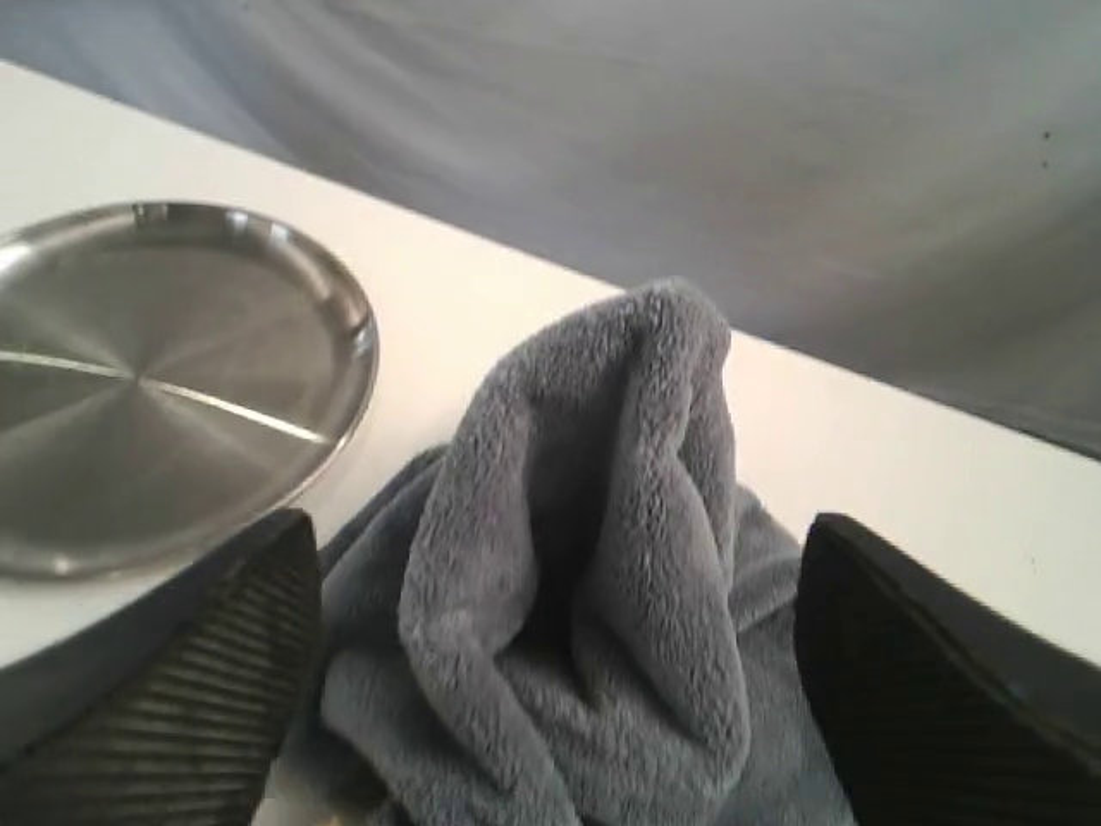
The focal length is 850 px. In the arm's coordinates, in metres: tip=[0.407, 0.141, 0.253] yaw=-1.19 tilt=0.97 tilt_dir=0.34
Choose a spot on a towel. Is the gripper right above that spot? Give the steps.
Towel: pixel (559, 597)
Going straight down, the gripper lands at: (503, 818)
Error right in the picture ~ 0.020 m
Error up in the picture ~ 0.078 m
Picture right, in the arm's axes = (cos(yaw), sin(yaw)) = (cos(-1.19), sin(-1.19)) = (0.372, -0.928)
Picture up, in the arm's axes = (-sin(yaw), cos(yaw)) = (0.928, 0.372)
Move = error right * picture right + error up * picture up = 0.020 * (0.372, -0.928) + 0.078 * (0.928, 0.372) = (0.080, 0.010) m
New position = tip + move = (0.407, 0.141) + (0.080, 0.010) = (0.487, 0.151) m
Distance to move = sqrt(0.080**2 + 0.010**2) = 0.081 m
Lined up (within 0.02 m)? 0.081 >= 0.02, so no
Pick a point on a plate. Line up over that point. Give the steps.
Plate: pixel (190, 345)
Going straight down, the gripper lands at: (503, 818)
Error right in the picture ~ -0.184 m
Error up in the picture ~ 0.254 m
Picture right, in the arm's axes = (cos(yaw), sin(yaw)) = (cos(-1.19), sin(-1.19)) = (0.372, -0.928)
Picture up, in the arm's axes = (-sin(yaw), cos(yaw)) = (0.928, 0.372)
Move = error right * picture right + error up * picture up = -0.184 * (0.372, -0.928) + 0.254 * (0.928, 0.372) = (0.167, 0.265) m
New position = tip + move = (0.407, 0.141) + (0.167, 0.265) = (0.574, 0.406) m
Distance to move = sqrt(0.167**2 + 0.265**2) = 0.313 m
Lined up already (within 0.02 m)? 0.313 >= 0.02, so no
